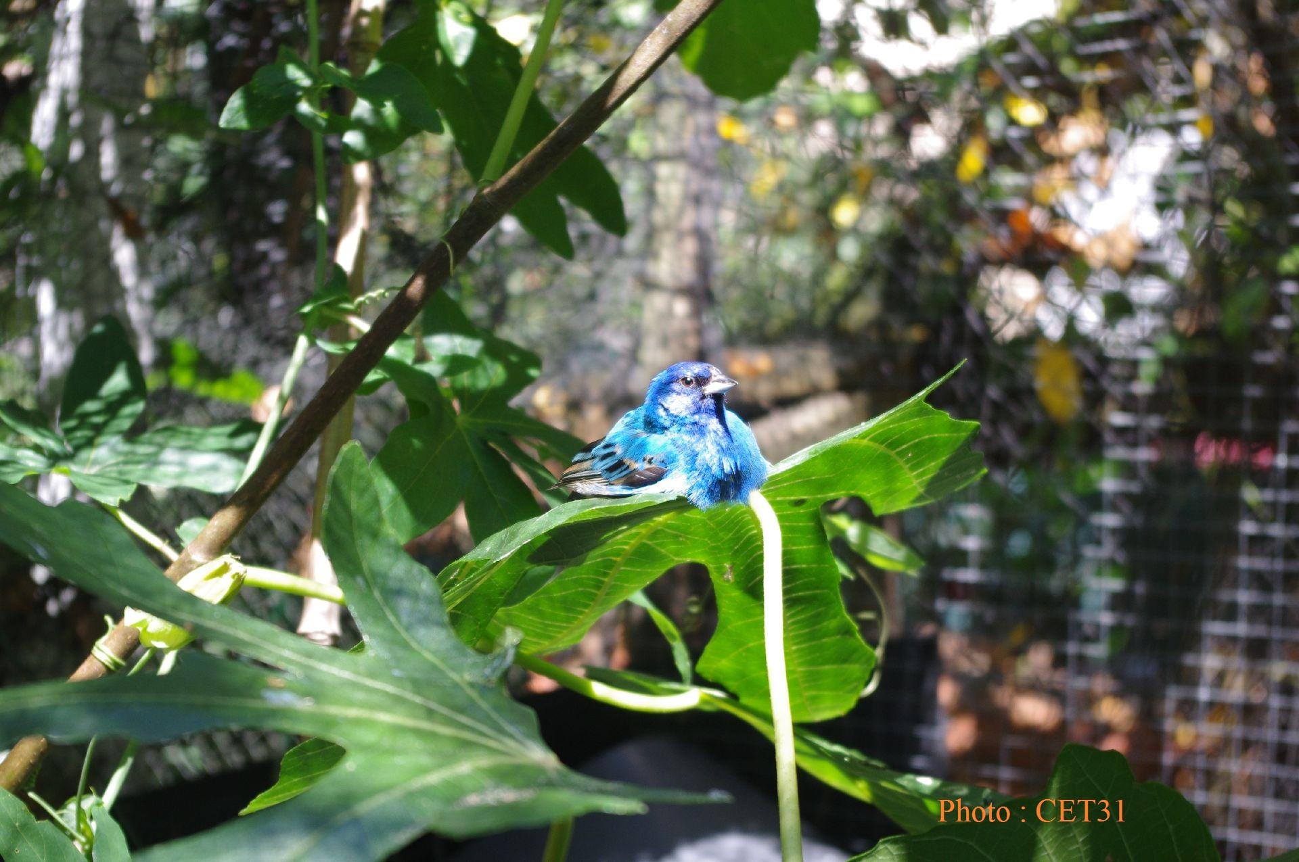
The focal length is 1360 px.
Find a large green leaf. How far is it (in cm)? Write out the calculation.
Pixel: (728, 543)
Endpoints: (454, 617), (981, 472)
Size in the image = sqrt((981 - 454)^2 + (617 - 472)^2) = 547 px
Actual size ≈ 21.0 cm
Depth = focal length * actual size / size in the image = 1360 * 21.0 / 547 = 52.2 cm
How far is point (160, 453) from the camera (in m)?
0.643
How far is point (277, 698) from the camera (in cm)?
36.1
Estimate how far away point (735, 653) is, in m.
0.556
